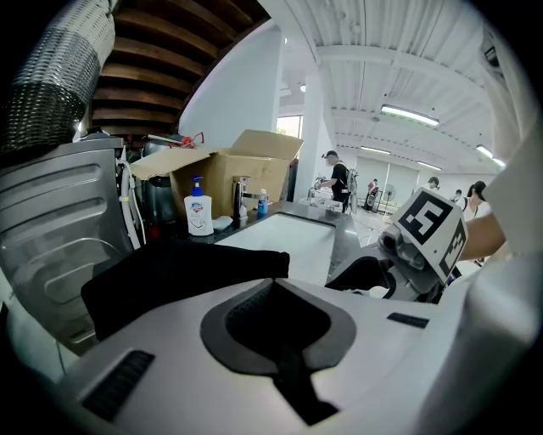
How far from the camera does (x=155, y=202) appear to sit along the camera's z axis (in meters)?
0.939

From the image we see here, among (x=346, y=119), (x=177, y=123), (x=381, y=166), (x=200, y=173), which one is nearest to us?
(x=200, y=173)

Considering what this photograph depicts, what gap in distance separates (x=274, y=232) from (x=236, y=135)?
1.127m

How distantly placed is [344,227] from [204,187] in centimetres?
62.6

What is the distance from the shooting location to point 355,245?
381 mm

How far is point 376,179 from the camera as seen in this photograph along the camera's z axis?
384.4 centimetres

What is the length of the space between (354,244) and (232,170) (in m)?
0.511

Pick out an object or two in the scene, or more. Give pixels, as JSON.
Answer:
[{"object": "flat black cloth bag", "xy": [170, 276]}]

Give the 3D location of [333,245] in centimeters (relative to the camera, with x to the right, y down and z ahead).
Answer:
(19.6, 9.2, 38.0)

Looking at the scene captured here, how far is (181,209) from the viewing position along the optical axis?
0.654 m

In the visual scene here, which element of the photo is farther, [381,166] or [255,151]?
[381,166]

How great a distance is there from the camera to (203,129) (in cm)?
128.6

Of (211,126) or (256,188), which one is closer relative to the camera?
(256,188)

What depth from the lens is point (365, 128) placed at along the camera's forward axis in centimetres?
281.7

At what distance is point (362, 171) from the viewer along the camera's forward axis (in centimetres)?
417.0

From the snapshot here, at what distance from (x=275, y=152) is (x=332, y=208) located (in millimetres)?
758

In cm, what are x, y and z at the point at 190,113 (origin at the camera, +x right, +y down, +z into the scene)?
(-113.9, -144.9, 132.0)

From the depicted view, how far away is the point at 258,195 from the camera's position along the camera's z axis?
44.7cm
